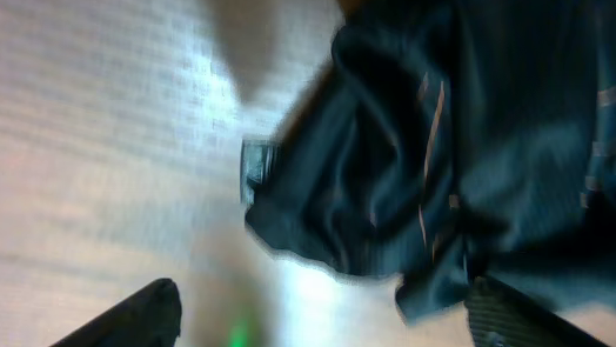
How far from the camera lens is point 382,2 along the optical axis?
4.28 inches

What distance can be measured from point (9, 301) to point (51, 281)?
0.102 ft

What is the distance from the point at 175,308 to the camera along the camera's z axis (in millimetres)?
96

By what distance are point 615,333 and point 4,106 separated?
334 millimetres

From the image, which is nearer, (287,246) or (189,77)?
(189,77)

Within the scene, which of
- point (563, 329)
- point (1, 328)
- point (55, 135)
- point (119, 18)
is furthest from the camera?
point (1, 328)

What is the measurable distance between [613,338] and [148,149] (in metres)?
0.290

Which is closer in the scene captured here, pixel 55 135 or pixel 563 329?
pixel 563 329

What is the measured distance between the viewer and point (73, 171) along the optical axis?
5.88 inches

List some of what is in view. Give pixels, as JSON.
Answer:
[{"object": "dark folds", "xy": [476, 126]}]

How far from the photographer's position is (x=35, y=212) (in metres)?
0.163

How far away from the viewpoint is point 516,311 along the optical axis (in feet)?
0.238

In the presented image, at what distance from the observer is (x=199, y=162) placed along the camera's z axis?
14.7 centimetres

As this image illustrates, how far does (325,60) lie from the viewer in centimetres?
12.2

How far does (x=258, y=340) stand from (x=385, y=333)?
0.075 m

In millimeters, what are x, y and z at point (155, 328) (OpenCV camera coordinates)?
(-33, 33, 84)

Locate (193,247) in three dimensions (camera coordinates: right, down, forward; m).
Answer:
(-0.052, 0.034, 0.177)

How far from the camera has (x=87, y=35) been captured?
0.117 metres
